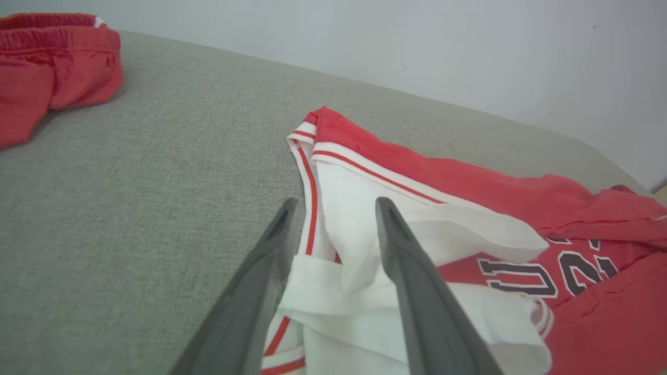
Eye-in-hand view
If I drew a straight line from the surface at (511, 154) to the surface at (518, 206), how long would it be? Approx. 0.135 m.
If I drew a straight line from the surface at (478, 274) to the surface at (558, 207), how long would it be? Approx. 0.130 m.
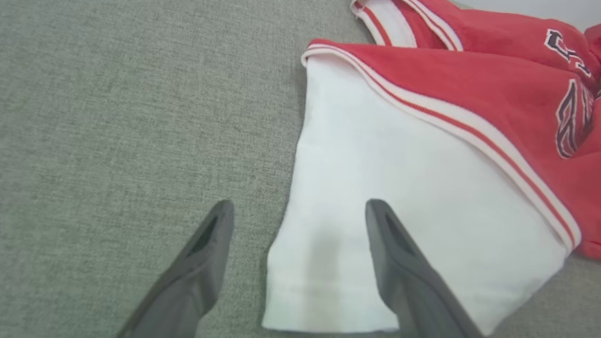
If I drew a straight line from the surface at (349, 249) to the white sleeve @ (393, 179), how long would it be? Approx. 0.036 m.
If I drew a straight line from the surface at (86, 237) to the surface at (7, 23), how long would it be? Approx. 0.111 m.
